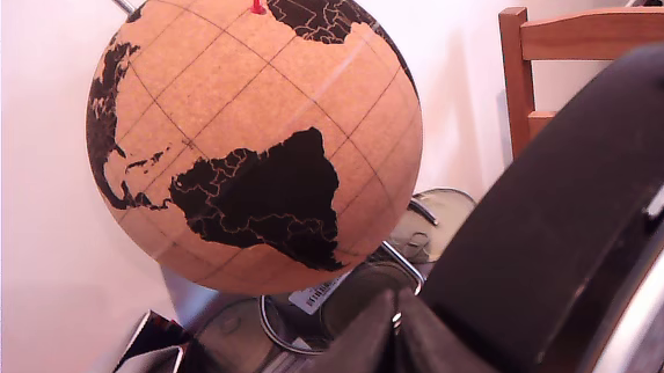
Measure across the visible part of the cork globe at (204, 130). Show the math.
Real span ≈ 22.7 cm
Edge pixels: (86, 130), (422, 130)
Span in pixels = 422 − 86 = 336 px
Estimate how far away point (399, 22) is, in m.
0.684
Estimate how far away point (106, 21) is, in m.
0.434
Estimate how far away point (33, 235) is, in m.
0.435
